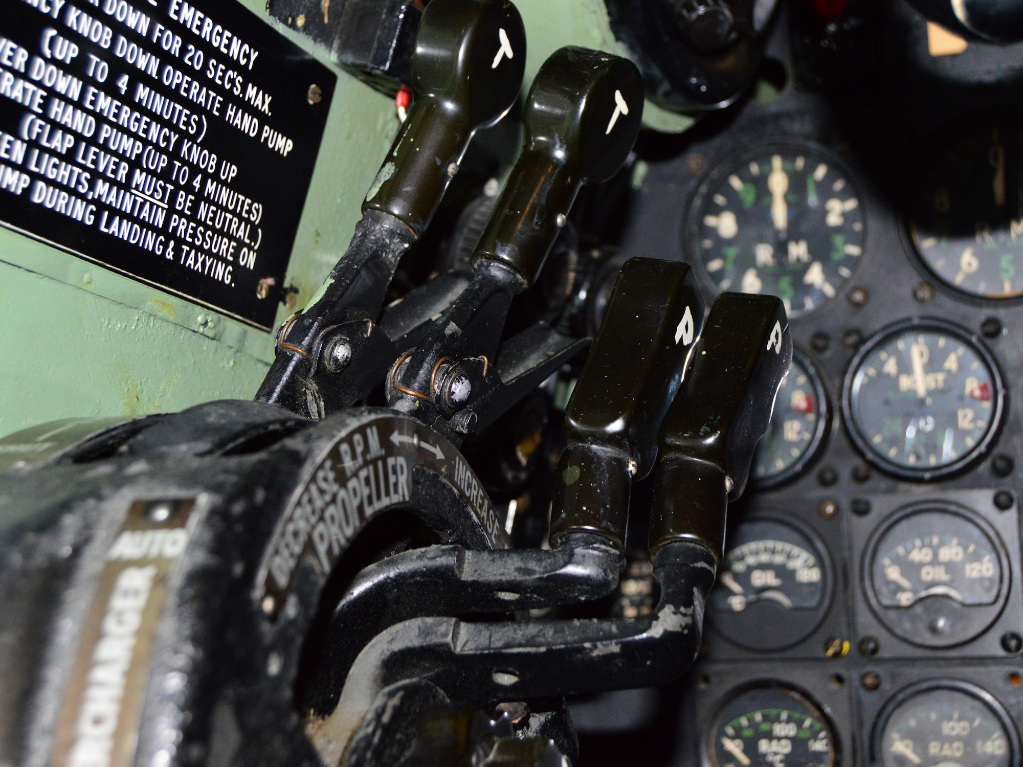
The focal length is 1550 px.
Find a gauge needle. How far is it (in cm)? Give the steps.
Location: (778, 194)
Edge pixels: (775, 154), (780, 231)
Apparent size = sqrt((780 - 775)^2 + (231 - 154)^2) = 77 px
Actual size: about 3.7 cm
Distance = focal length * actual size / apparent size = 1550 * 3.7 / 77 = 74.5 cm
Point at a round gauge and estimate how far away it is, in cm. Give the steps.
Location: (779, 226)
Edge pixels: (689, 220), (861, 234)
Apparent size = sqrt((861 - 689)^2 + (234 - 220)^2) = 173 px
Actual size: about 8.3 cm
Distance = focal length * actual size / apparent size = 1550 * 8.3 / 173 = 74.4 cm
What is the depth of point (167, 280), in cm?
42.6
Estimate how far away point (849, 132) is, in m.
0.738
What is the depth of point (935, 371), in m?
0.707
